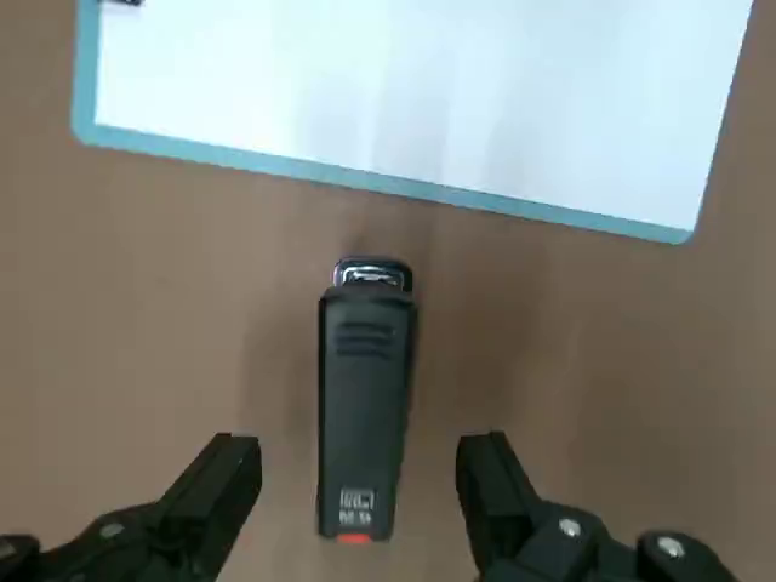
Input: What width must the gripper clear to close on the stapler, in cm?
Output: About 3.6 cm.
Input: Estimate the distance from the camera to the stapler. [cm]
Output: About 18.2 cm.
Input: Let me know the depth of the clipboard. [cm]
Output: About 22.3 cm.
